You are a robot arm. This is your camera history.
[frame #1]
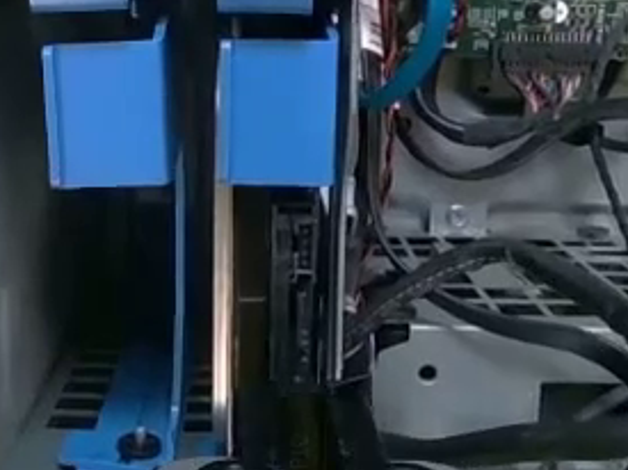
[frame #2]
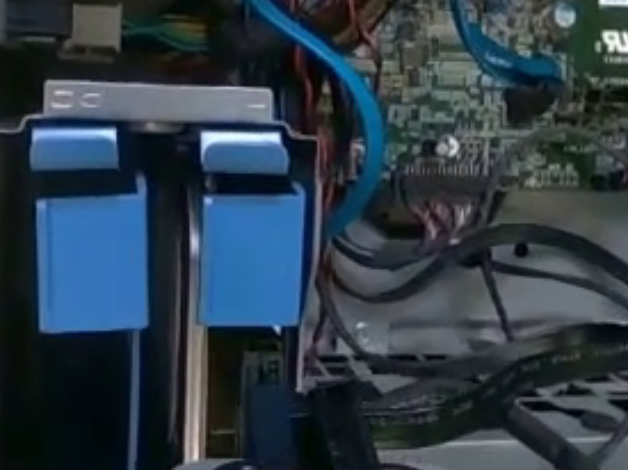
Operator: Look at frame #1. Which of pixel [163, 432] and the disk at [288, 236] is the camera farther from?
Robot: pixel [163, 432]
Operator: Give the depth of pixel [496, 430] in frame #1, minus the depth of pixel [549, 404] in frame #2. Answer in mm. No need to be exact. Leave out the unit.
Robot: -64
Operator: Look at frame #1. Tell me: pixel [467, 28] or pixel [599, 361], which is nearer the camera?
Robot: pixel [599, 361]
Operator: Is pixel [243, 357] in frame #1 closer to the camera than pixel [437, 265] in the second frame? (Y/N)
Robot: Y.
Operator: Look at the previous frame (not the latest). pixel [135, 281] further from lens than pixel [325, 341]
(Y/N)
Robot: Y.
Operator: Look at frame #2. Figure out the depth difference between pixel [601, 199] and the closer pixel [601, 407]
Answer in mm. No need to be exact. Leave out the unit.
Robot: 65
